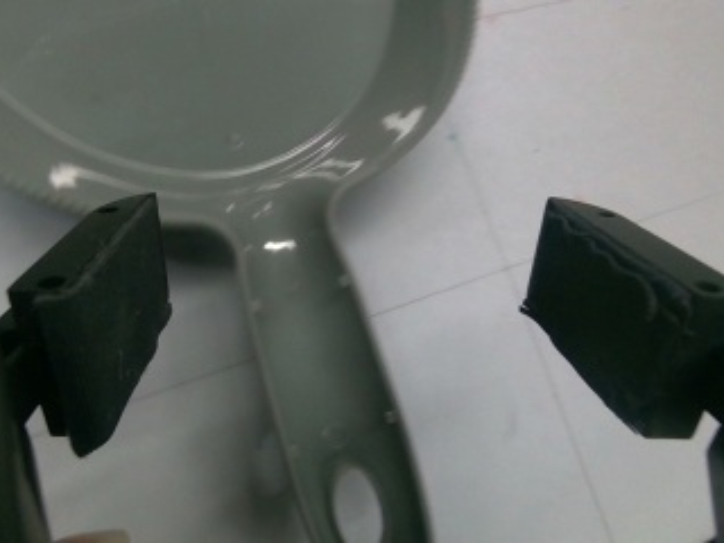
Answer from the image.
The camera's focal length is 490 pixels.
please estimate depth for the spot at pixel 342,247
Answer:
0.156 m.
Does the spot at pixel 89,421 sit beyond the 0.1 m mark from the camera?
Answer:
No.
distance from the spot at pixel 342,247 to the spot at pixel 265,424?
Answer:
0.058 m.
